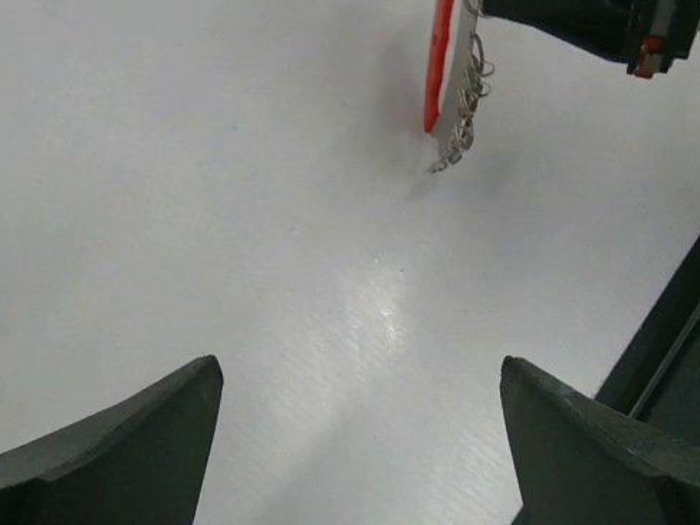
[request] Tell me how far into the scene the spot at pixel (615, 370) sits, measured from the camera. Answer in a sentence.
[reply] I'd estimate 14.8 in.
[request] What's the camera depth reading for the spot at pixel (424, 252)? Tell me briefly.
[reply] 14.8 in.
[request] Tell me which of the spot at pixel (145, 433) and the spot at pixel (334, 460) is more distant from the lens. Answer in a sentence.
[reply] That would be the spot at pixel (334, 460).
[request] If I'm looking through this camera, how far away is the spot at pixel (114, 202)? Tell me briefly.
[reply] Maybe 13.9 in.
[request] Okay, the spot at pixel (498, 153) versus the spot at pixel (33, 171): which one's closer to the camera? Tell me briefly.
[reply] Closer: the spot at pixel (33, 171)
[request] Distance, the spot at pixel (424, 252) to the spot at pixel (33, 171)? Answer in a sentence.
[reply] That's roughly 9.8 in.
